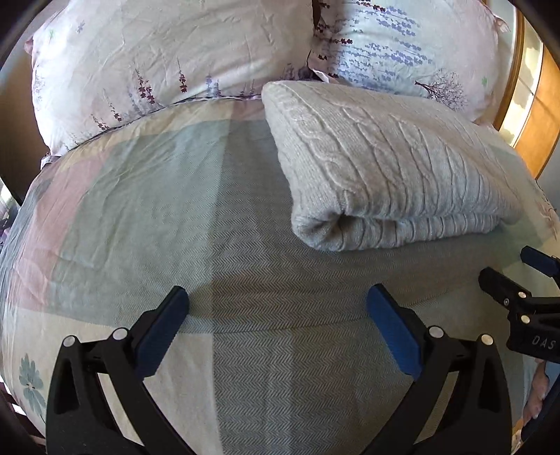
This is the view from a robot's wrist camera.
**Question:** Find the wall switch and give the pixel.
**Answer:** No wall switch in view, so I can't say.

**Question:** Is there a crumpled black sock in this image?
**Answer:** No.

